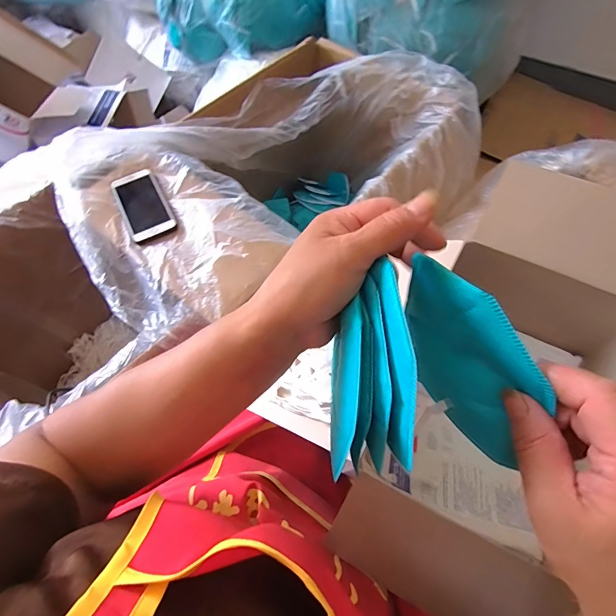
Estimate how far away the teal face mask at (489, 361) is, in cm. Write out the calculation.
Edges: (423, 255), (552, 415)
Real size across the view ≈ 13.3 cm
Size in the image = √((552 - 423)² + (415 - 255)²) = 206 px
Focal length ≈ 370 px
Depth = focal length · real size / size in the image = 370 · 13.3 / 206 = 23.9 cm
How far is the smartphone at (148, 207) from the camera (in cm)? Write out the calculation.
Edges: (130, 175), (157, 238)
Real size across the view ≈ 12.1 cm
Size in the image = √((157 - 130)² + (238 - 175)²) = 69 px
Depth = focal length · real size / size in the image = 370 · 12.1 / 69 = 64.9 cm
